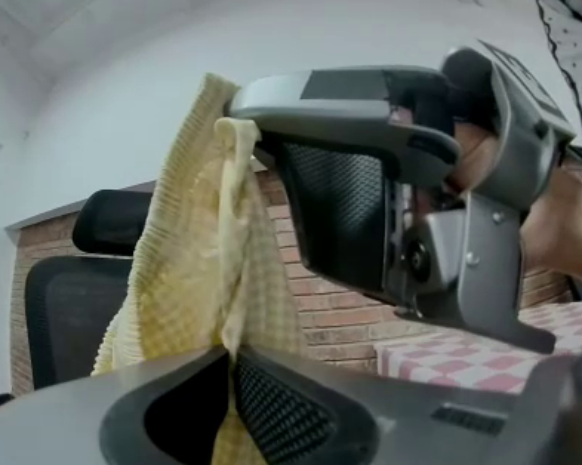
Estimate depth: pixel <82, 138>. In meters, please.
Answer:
0.934 m
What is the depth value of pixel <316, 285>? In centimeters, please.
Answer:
80.7 cm
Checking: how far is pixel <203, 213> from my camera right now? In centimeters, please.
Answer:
11.4 cm
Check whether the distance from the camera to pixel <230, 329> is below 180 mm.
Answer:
Yep
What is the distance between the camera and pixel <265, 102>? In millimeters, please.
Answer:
101 mm
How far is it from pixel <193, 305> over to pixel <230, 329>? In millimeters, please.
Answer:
23 mm
